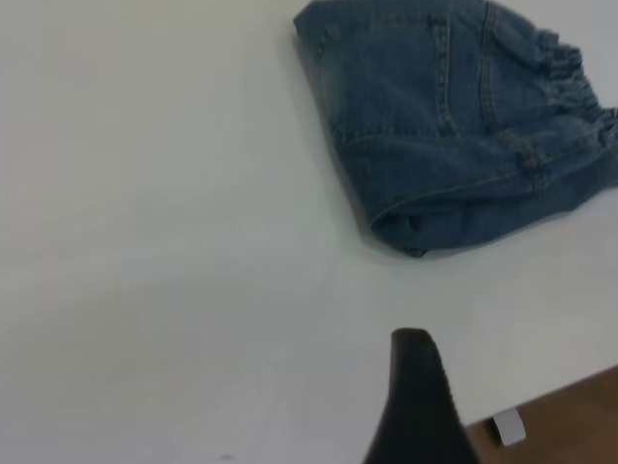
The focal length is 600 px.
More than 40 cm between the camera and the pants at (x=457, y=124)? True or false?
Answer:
True
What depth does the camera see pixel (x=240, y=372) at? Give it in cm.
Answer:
Around 44 cm
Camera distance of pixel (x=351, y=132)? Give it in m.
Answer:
Around 0.50 m
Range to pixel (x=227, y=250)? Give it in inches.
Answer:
Around 19 in
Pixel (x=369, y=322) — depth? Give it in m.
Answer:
Around 0.47 m
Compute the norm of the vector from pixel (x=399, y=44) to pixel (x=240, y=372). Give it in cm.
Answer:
Around 31 cm
